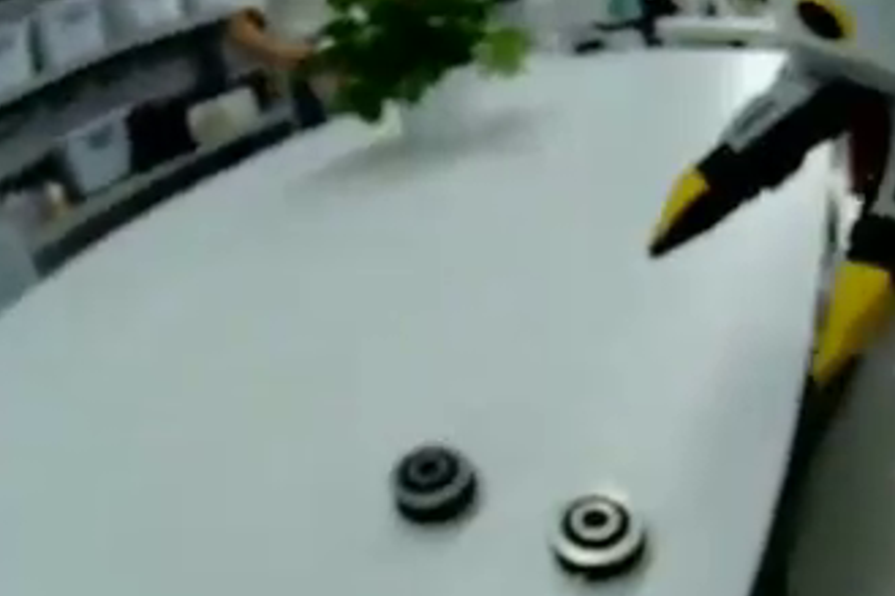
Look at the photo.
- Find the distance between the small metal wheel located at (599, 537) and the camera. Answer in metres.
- about 0.239 m
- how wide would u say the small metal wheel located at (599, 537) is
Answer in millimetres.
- about 40 mm
